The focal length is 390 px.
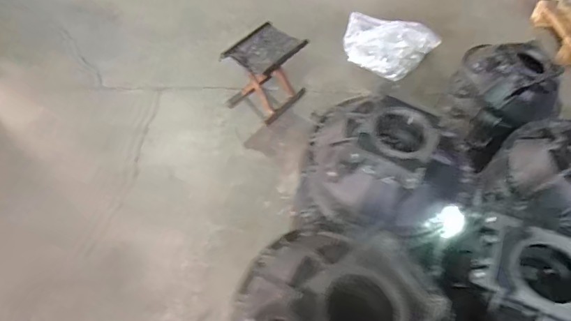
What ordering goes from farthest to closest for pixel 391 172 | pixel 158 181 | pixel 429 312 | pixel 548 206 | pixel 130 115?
pixel 130 115 > pixel 158 181 > pixel 548 206 > pixel 391 172 > pixel 429 312

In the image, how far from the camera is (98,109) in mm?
1969

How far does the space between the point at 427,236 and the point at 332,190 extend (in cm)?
23.5

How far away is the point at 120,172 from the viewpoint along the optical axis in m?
1.730

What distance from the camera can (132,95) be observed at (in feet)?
6.549

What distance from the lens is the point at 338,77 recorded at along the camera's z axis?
2211 mm

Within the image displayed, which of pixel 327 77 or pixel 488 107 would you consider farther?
pixel 327 77

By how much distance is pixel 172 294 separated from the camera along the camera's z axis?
55.48 inches

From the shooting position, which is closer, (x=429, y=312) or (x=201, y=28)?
(x=429, y=312)

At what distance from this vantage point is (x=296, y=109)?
76.35 inches

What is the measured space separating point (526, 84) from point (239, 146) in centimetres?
113.0

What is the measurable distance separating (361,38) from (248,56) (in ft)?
2.086

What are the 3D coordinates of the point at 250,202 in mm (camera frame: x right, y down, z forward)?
(-148, 177, 1635)

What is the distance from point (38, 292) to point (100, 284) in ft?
0.651

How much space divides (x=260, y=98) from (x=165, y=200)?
2.128ft

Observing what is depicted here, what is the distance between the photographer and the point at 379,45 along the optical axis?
1.964 meters

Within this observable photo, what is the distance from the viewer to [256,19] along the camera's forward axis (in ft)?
7.659

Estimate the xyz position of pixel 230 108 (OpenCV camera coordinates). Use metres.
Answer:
(-0.272, -0.255, 1.905)

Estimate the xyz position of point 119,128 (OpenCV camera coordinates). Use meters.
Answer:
(-0.811, -0.158, 1.897)

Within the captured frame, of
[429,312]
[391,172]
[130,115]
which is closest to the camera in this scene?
[429,312]

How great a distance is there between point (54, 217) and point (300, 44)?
1463 millimetres

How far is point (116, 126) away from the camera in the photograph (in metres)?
1.905

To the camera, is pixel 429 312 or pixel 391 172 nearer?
pixel 429 312
